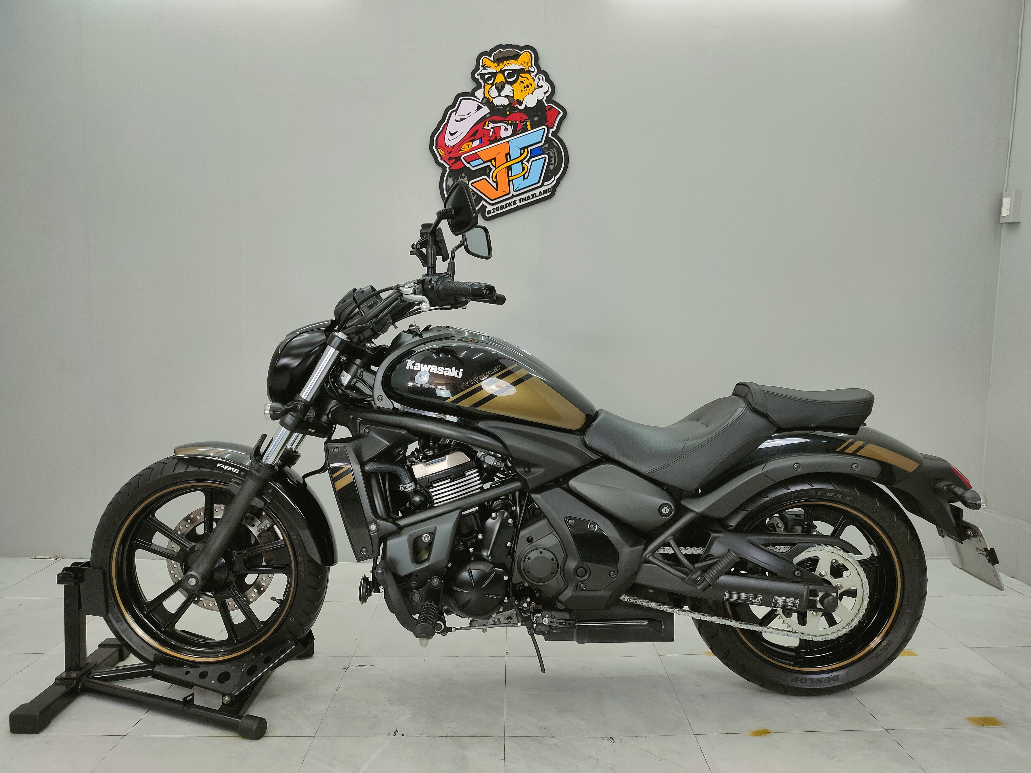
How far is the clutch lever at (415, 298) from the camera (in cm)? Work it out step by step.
Edge pixels: (404, 285), (425, 312)
Physical size ≈ 7.6 cm
Apparent size = √((425 − 404)² + (312 − 285)²) = 34 px
Focal length ≈ 950 px
Distance from the camera = focal length × physical size ÷ apparent size = 950 × 7.6 ÷ 34 = 212.4 cm
